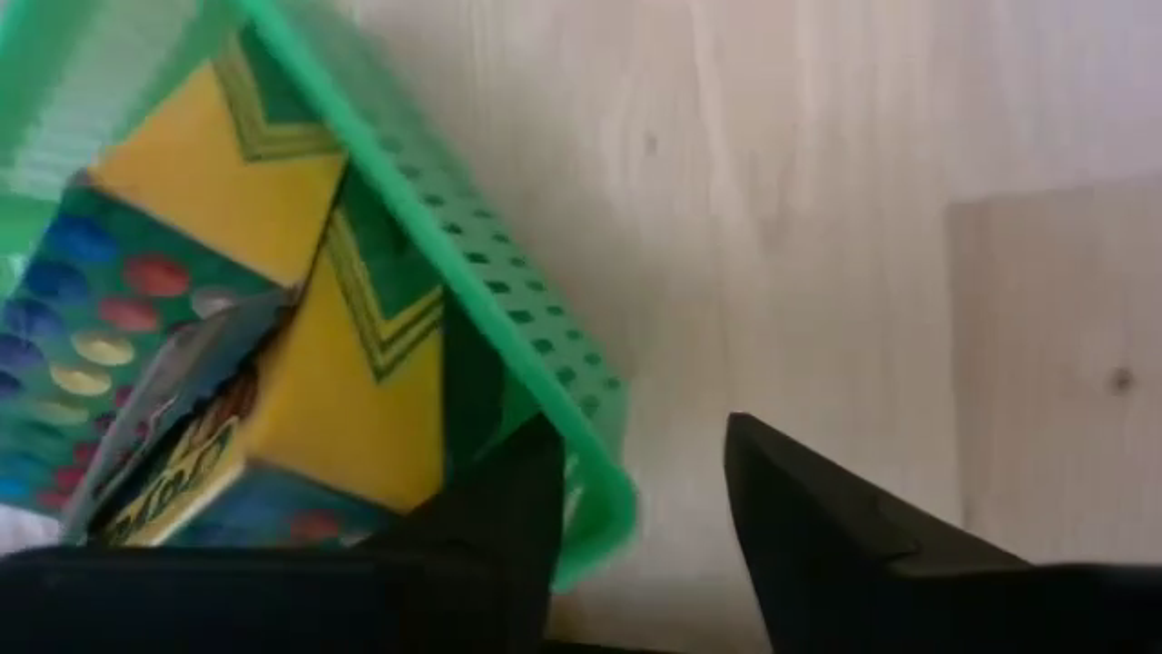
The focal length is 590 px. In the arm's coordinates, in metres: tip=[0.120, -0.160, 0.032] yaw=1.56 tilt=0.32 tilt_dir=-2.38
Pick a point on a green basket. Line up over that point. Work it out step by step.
Green basket: at (138, 39)
Going straight down, the gripper lands at: (664, 389)
Gap right in the image ≈ -0.155 m
Gap up in the image ≈ 0.098 m
Image right, in the arm's axes = (cos(yaw), sin(yaw)) = (cos(1.56), sin(1.56)) = (0.011, 1.000)
Image up, in the arm's axes = (-sin(yaw), cos(yaw)) = (-1.000, 0.011)
Move = gap right * image right + gap up * image up = -0.155 * (0.011, 1.000) + 0.098 * (-1.000, 0.011) = (-0.100, -0.154) m
Goal = tip + move = (0.120, -0.160) + (-0.100, -0.154) = (0.020, -0.314) m
Length of the move = sqrt((-0.100)^2 + (-0.154)^2) = 0.184 m
Already lined up (within 0.02 m)? 0.184 >= 0.02, so no
